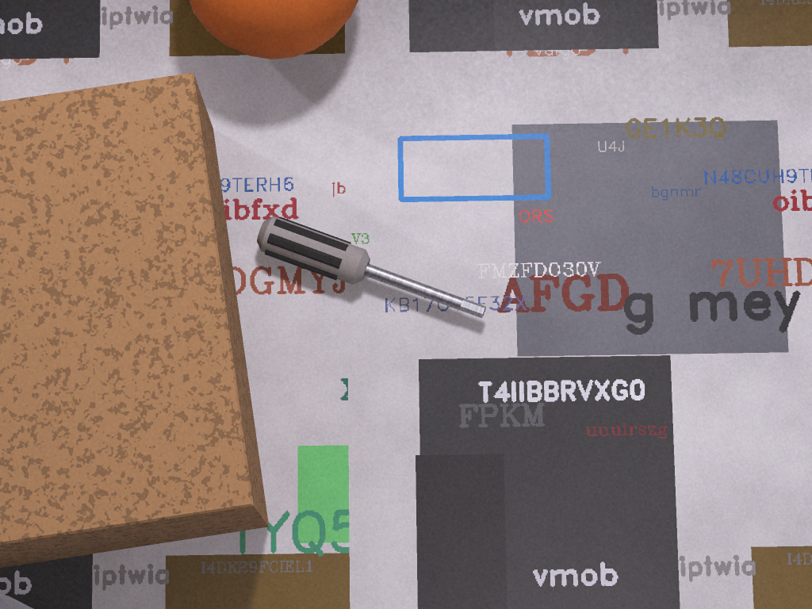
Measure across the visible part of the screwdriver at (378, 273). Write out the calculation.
True size ~ 9.8 cm
Edge pixels: (259, 230), (483, 312)
Apparent size = sqrt((483 - 259)**2 + (312 - 230)**2) = 239 px
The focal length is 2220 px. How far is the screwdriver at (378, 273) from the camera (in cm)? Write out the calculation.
Depth = focal length * true size / apparent size = 2220 * 9.8 / 239 = 91.0 cm
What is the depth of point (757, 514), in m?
0.905
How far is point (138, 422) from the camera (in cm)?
83.3
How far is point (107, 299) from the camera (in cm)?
84.2
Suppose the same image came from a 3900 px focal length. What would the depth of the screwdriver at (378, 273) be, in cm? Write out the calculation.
Depth = focal length * true size / apparent size = 3900 * 9.8 / 239 = 159.9 cm
